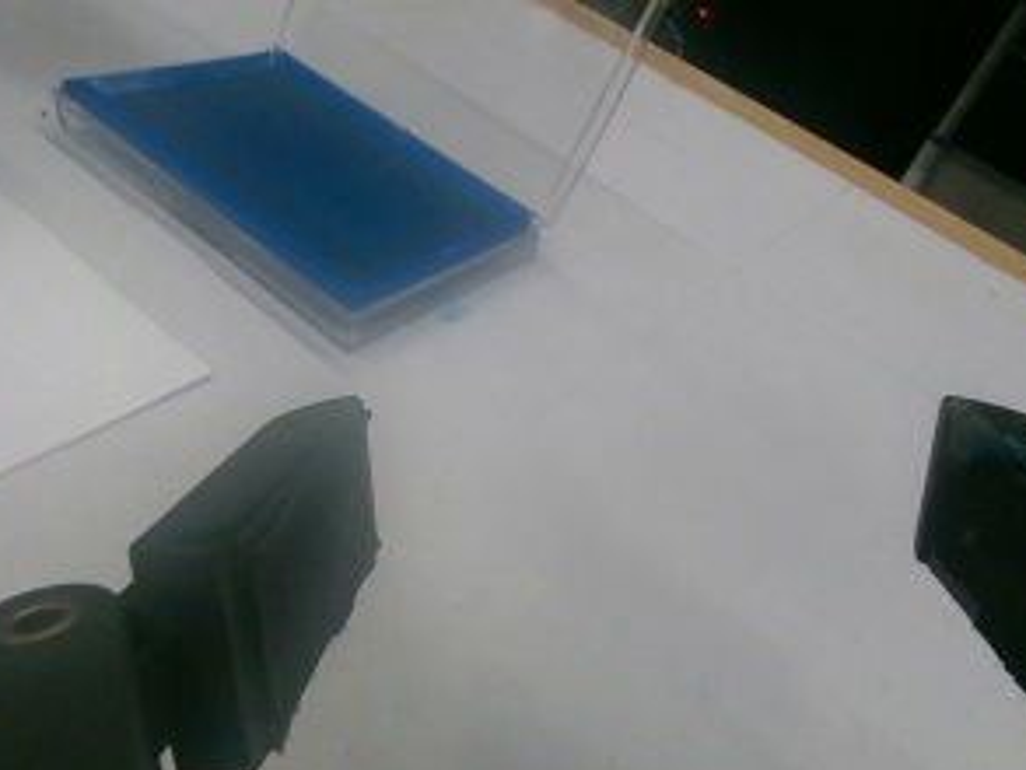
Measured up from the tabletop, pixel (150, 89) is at 15 mm.
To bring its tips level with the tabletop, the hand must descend 72 mm.
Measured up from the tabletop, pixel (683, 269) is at 0 mm.
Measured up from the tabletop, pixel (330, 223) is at 15 mm.
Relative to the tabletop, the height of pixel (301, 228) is 15 mm.
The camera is 150 mm above the tabletop.
